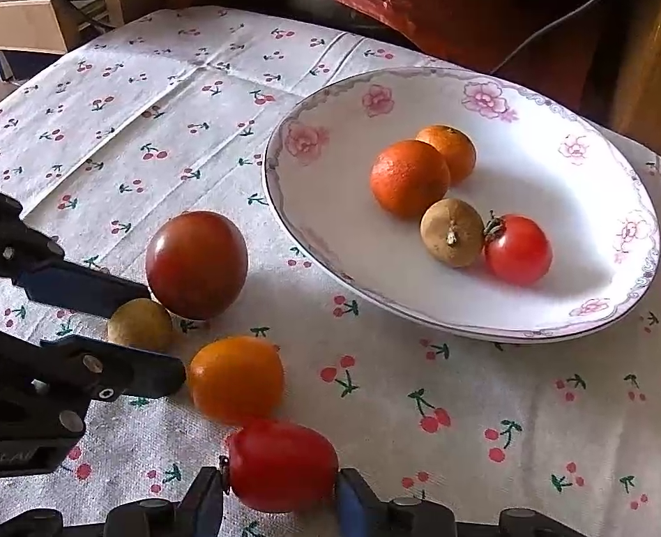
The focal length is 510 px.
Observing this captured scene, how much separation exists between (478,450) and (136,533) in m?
0.131

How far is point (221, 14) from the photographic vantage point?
0.398 m

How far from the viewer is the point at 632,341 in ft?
0.668

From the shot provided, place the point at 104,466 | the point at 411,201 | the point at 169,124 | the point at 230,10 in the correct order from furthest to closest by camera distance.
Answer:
the point at 230,10 → the point at 169,124 → the point at 411,201 → the point at 104,466

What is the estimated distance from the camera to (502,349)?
0.660 feet

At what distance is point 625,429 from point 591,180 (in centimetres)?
13.0

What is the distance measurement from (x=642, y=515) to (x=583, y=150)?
7.24 inches

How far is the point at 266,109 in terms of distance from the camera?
30.4 centimetres

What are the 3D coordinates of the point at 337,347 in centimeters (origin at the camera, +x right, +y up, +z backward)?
(0.3, -3.1, -20.1)

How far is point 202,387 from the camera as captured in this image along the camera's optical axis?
0.550 feet

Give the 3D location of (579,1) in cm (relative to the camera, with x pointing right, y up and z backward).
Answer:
(24.2, 26.8, -41.4)

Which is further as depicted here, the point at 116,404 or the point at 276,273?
the point at 276,273

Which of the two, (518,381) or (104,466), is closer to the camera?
(104,466)

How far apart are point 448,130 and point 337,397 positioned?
0.140 metres

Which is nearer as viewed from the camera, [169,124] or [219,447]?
[219,447]

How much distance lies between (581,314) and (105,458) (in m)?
0.187

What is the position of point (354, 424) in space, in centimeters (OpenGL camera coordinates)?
(0.9, -5.6, -18.0)

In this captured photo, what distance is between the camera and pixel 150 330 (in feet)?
0.606

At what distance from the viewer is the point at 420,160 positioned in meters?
0.220

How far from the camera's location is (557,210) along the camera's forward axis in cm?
24.5

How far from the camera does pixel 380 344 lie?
20.2cm

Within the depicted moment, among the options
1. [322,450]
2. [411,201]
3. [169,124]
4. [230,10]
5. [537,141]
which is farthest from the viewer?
[230,10]

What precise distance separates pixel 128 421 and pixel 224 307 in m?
0.057
